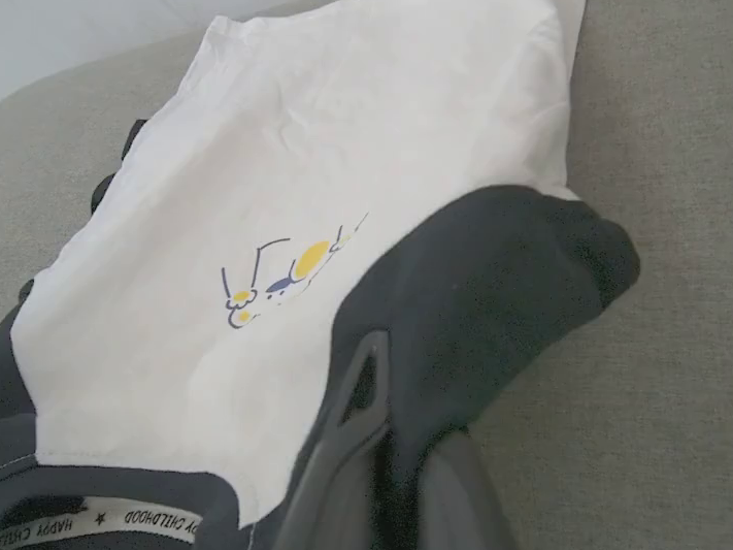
Estimate depth: the spot at column 729, row 354. In mm, please. Digits only.
Answer: 181
Estimate depth: the spot at column 211, row 167. In mm, please. Digits only.
Answer: 327
Estimate depth: the spot at column 103, row 165. In mm, please. Digits only.
Answer: 418
Estimate depth: the spot at column 620, row 534. In mm, please. Digits only.
Answer: 174
Estimate depth: the spot at column 588, row 127. In mm, please. Digits only.
Answer: 253
Estimate depth: the spot at column 312, row 202. In mm, please. Digits only.
Answer: 291
How far is the spot at column 312, row 202 from the spot at column 211, row 167? In mm, please. Digits only.
Answer: 81
How far is the spot at column 729, row 354 from the spot at column 470, row 25? In mm, please. Digits only.
Answer: 228
